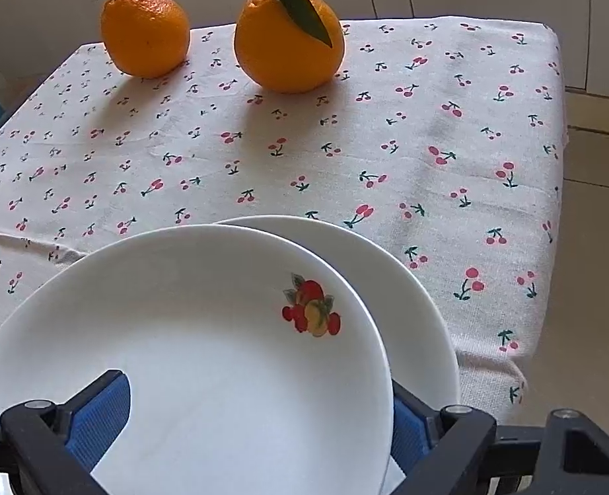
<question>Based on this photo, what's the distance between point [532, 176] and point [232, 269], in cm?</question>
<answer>18.4</answer>
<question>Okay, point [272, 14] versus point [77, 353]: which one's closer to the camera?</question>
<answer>point [77, 353]</answer>
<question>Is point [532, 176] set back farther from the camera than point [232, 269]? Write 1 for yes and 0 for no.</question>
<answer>1</answer>
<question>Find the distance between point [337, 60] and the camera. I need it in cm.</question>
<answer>33.3</answer>
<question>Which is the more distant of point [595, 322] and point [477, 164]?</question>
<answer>point [595, 322]</answer>
